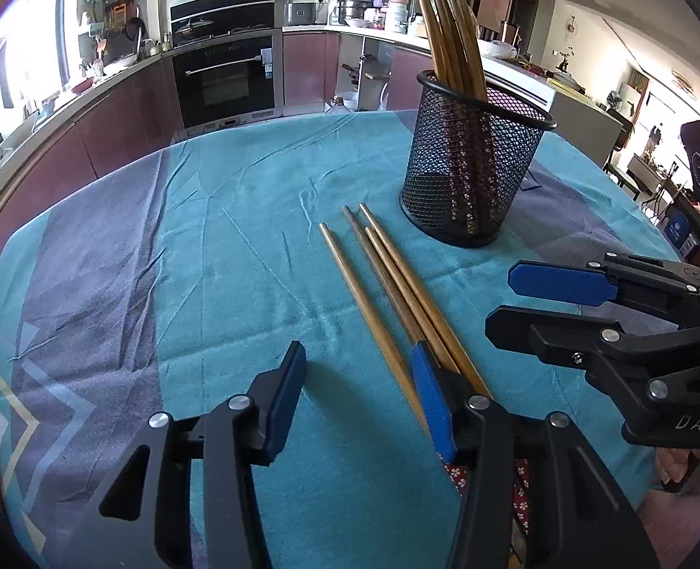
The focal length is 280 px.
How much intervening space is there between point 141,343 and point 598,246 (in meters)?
0.36

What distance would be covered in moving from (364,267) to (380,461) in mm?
102

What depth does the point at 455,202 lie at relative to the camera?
0.514ft

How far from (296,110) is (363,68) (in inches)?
34.30

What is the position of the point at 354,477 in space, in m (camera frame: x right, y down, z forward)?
(0.001, 0.078, 0.096)

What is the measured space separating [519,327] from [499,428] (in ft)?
0.14

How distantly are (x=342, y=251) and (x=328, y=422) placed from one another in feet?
0.32

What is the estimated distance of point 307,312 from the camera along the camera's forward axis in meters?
0.14

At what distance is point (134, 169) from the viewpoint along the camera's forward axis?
0.669ft

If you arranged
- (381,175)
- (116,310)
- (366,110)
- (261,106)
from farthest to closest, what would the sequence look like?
(261,106) > (366,110) > (381,175) > (116,310)

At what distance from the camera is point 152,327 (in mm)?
126

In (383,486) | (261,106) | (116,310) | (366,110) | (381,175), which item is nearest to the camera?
(383,486)

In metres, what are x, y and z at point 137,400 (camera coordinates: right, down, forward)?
(-0.105, 0.058, 0.101)

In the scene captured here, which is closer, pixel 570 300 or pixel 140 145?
pixel 570 300

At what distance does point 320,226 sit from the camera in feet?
0.58

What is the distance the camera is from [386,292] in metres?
0.15

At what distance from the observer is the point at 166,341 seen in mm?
123

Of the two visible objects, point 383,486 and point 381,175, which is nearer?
point 383,486

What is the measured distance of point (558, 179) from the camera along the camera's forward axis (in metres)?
0.26

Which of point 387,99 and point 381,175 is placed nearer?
point 381,175

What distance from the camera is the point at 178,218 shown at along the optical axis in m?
0.18

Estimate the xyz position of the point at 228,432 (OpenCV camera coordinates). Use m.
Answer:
(-0.033, 0.040, 0.064)

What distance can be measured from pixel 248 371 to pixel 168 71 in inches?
89.03
